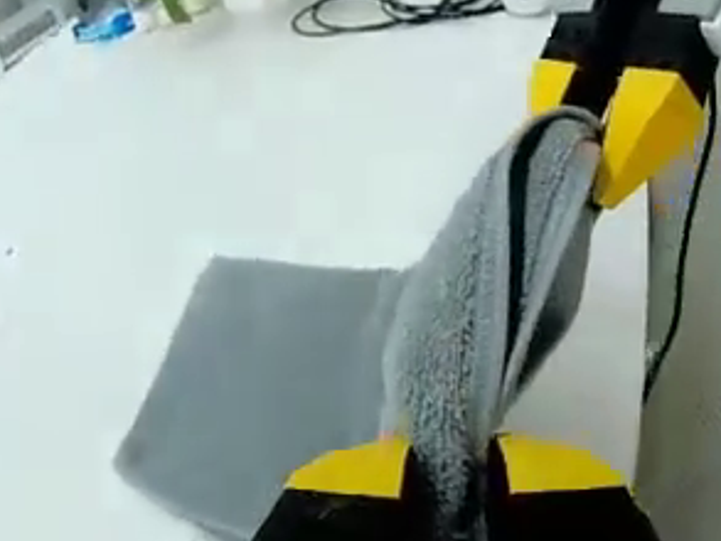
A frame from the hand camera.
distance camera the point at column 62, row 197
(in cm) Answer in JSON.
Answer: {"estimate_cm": 52.4}
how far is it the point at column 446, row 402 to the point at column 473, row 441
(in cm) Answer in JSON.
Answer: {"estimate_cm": 1.1}
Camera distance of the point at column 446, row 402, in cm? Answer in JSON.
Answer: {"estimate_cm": 11.3}
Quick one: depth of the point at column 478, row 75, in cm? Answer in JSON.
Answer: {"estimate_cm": 51.8}
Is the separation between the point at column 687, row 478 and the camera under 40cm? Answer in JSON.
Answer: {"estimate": true}
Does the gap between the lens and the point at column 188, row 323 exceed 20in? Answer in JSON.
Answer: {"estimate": false}
